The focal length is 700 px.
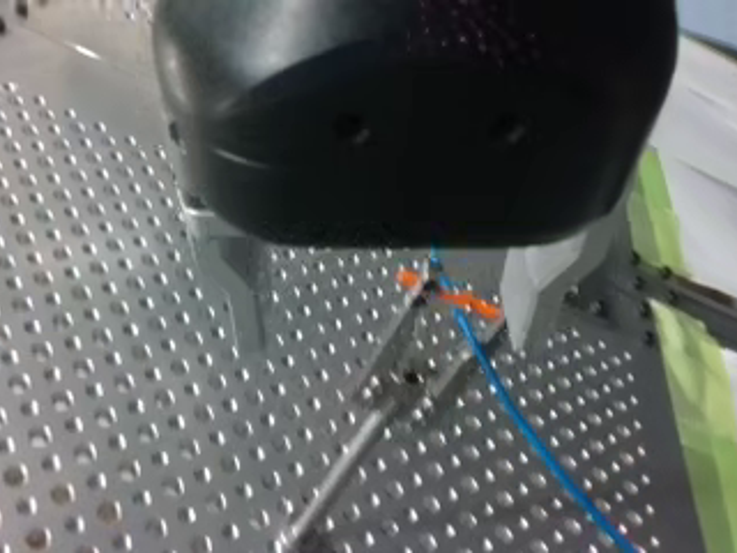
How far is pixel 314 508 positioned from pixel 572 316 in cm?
27.3

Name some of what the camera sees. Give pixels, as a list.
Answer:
- blue cable [521, 420]
- orange-tabbed fork clip [443, 296]

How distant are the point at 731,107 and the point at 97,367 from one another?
923 mm

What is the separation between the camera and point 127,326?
0.349 m

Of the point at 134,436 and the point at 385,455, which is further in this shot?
the point at 385,455

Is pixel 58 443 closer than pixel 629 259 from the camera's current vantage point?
Yes

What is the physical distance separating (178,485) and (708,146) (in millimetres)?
744

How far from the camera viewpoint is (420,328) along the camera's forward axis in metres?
0.429

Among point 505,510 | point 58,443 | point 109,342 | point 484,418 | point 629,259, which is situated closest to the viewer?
point 58,443

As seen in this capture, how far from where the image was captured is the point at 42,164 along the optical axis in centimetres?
40.5

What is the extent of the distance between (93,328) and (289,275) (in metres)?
0.120

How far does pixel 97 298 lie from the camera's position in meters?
0.352

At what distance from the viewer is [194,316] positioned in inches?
14.50

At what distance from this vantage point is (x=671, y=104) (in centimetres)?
87.5

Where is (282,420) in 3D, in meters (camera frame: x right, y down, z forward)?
(-0.043, 0.072, 0.345)

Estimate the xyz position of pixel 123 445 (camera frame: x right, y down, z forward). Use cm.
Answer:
(-11.0, 7.6, 30.7)

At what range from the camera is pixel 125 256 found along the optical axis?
37.8 centimetres

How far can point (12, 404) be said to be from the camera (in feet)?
0.977
